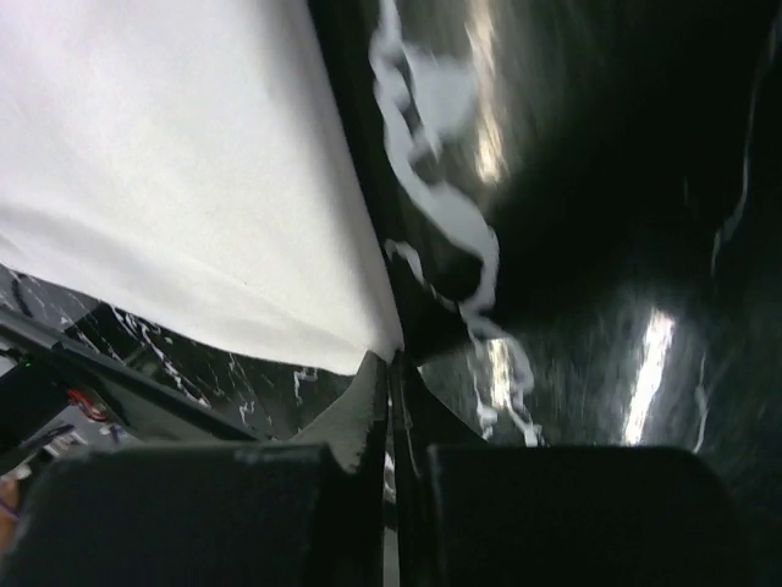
fingertip-to-white cloth @ (x=180, y=186) distance (cm)	8.2
